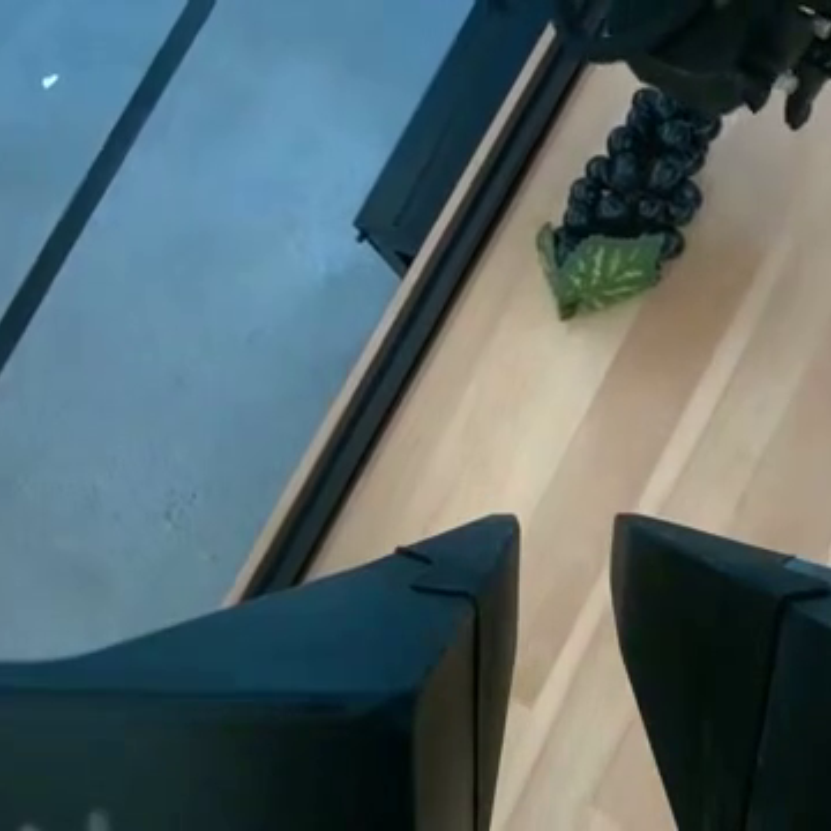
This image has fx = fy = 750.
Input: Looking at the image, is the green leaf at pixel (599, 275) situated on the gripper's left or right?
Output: right
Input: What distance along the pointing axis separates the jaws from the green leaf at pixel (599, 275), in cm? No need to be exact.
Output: 29
